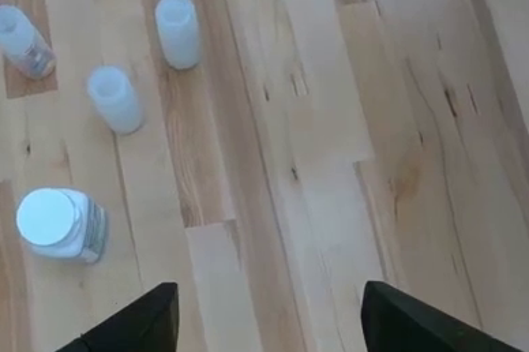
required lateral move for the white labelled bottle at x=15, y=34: left
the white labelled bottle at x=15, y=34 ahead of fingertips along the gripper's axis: 0.27 m
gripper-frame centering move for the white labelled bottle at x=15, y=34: 0.18 m to the left; 0.08 m up
